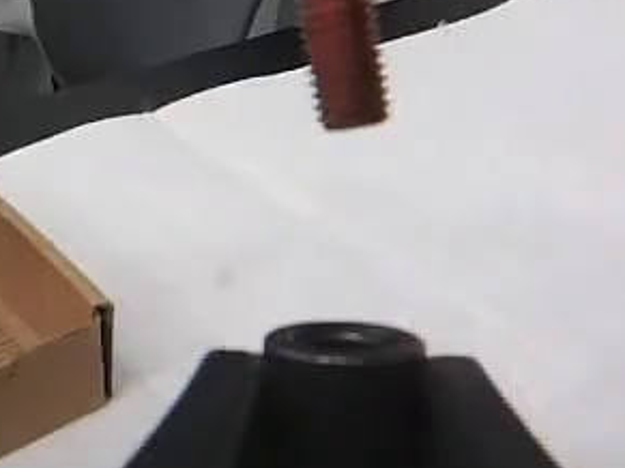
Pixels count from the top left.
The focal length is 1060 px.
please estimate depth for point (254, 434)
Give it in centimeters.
About 10.2 cm.
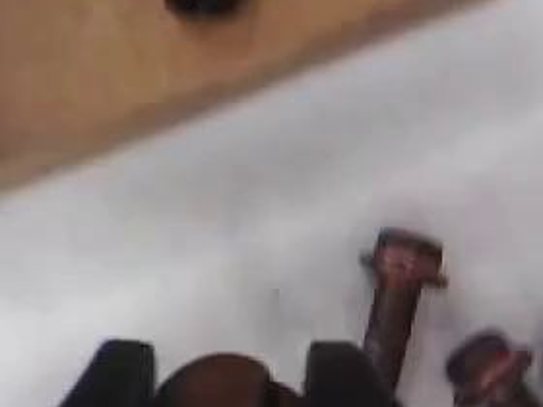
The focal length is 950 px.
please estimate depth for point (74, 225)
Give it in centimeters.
About 22.5 cm.
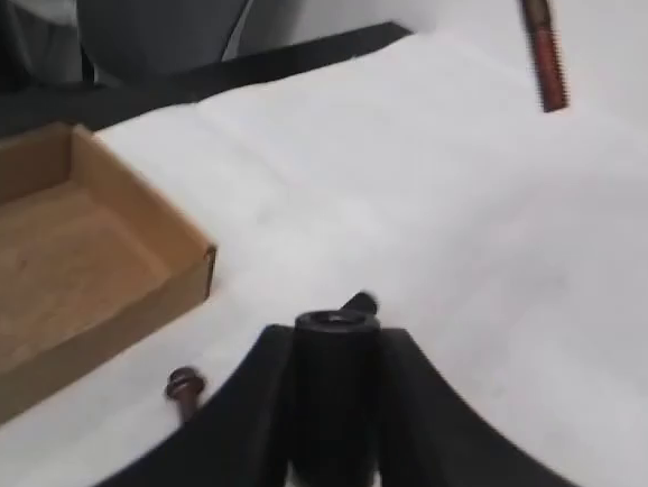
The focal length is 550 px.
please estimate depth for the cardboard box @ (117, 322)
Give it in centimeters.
About 28.6 cm.
